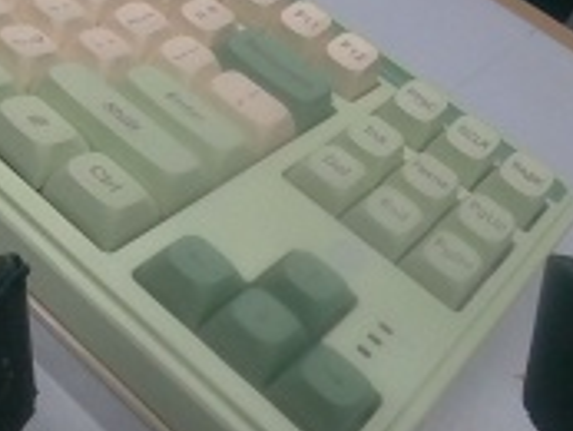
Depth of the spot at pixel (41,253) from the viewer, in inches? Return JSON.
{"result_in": 6.0}

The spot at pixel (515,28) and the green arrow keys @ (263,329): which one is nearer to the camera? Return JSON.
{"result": "green arrow keys @ (263,329)"}

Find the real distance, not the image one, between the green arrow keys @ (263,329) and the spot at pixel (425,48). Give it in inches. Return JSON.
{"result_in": 9.5}

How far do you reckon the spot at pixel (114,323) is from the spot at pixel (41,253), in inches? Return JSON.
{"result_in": 0.9}

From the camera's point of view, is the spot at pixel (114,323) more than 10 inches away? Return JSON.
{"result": false}

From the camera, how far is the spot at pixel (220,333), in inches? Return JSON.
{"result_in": 5.8}

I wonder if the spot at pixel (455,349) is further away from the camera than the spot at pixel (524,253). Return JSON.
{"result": false}

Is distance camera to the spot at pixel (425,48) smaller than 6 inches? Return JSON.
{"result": false}

